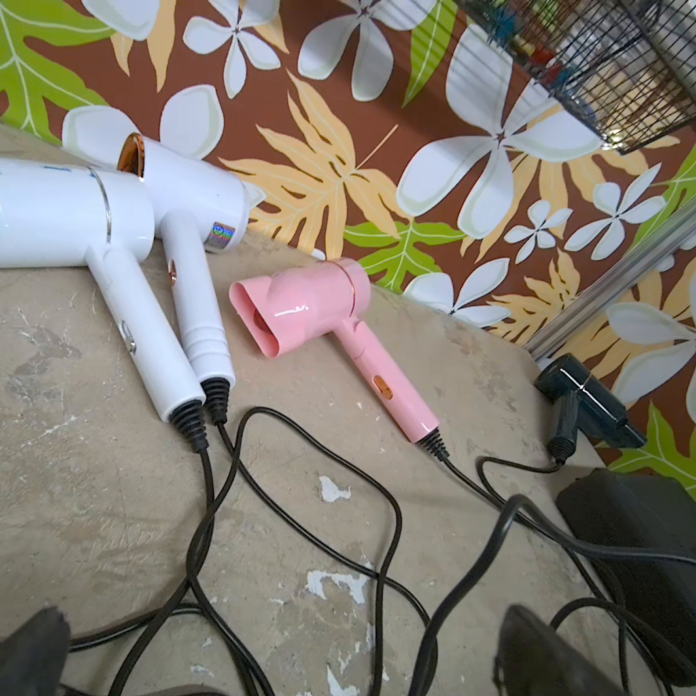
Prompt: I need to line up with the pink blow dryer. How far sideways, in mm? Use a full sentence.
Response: Lining my fingers up with the pink blow dryer takes a sideways move of 10 mm right.

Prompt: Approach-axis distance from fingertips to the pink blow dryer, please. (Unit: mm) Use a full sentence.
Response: In the pointing direction, the distance still to close between the jaws and the pink blow dryer is 309 mm.

